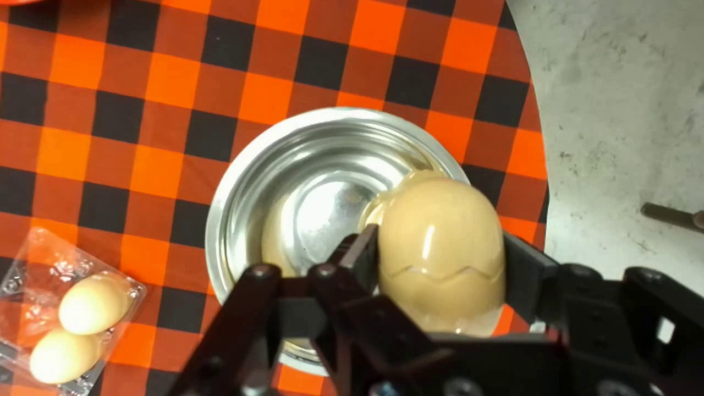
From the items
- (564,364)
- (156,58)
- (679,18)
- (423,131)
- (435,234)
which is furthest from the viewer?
(679,18)

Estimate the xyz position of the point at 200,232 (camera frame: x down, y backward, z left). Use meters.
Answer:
(0.030, -0.368, 0.139)

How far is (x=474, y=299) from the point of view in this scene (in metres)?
0.136

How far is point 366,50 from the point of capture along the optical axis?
1.144 feet

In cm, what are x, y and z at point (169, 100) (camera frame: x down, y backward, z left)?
(-8.6, -35.2, 16.0)

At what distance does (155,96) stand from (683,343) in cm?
37.8

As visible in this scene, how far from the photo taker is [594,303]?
10.1 cm

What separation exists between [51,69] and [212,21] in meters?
0.143

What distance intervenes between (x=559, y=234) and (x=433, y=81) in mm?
953

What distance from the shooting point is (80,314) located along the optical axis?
1.058 ft

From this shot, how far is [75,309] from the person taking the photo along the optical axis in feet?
1.054

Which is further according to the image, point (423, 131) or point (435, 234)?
point (423, 131)

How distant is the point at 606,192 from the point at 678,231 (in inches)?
9.49

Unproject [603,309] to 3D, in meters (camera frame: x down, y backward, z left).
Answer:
(0.027, -0.099, -0.061)

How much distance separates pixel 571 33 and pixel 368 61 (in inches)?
37.71

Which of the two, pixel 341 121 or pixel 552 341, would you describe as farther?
pixel 341 121

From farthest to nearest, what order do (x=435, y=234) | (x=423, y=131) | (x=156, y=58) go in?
(x=156, y=58)
(x=423, y=131)
(x=435, y=234)

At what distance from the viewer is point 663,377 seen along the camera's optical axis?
11.1 centimetres

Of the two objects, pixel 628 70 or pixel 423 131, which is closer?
pixel 423 131

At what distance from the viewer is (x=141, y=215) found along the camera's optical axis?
14.35 inches

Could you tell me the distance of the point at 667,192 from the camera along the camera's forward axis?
1.119m

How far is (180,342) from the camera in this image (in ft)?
1.250

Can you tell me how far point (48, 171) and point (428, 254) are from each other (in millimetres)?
370
